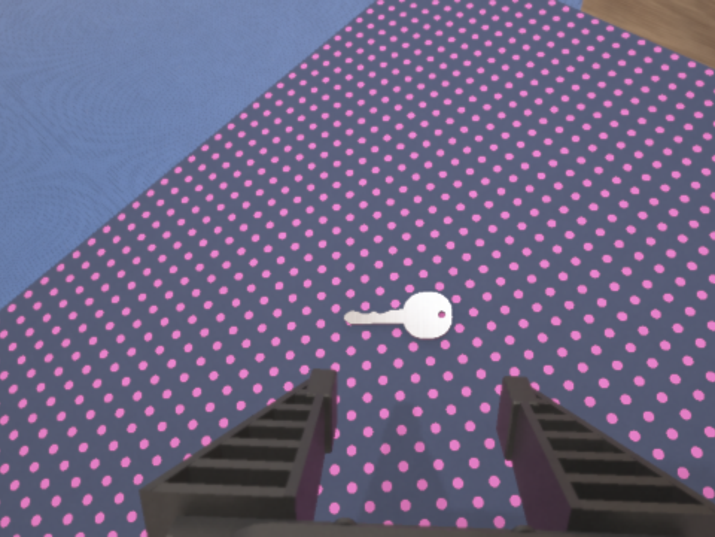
Q: Aligning with point (224, 178). Lateral correction? Vertical correction?
a: 0.105 meters left; 0.043 meters up b: 0.105 meters left; 0.043 meters down c: 0.105 meters right; 0.043 meters down d: 0.105 meters right; 0.043 meters up
A: a
Q: How far in front of the tool tip does the key sit along the gripper's axis, ignoring sideways offset?
a: 0.076 meters b: 0.052 meters
A: a
Q: So if I just push forward from here, do I pass within 0.04 meters of point (511, 488)?
a: No b: Yes
A: a
Q: Please estimate how far point (581, 366) lies ahead of the gripper tips along its pointing axis.
a: 0.037 meters b: 0.086 meters c: 0.056 meters
A: c
Q: How much approach distance remains between the fingertips and point (511, 488)?
a: 0.023 meters b: 0.040 meters
A: a
Q: How much farther forward along the gripper's pointing direction is point (224, 178) than the fingertips?
a: 0.522 meters b: 0.079 meters c: 0.148 meters d: 0.278 meters
A: c
